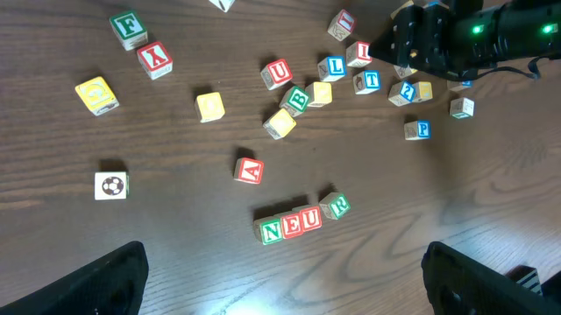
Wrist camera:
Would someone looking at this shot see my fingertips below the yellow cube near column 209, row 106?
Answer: yes
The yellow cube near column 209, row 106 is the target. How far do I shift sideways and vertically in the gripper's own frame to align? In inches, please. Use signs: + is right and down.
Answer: (-3.7, 1.1)
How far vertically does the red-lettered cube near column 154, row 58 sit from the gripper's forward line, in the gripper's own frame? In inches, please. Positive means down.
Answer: -1.2
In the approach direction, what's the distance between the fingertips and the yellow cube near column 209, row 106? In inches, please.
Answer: 11.0
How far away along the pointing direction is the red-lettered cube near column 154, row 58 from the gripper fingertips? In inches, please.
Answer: 11.3
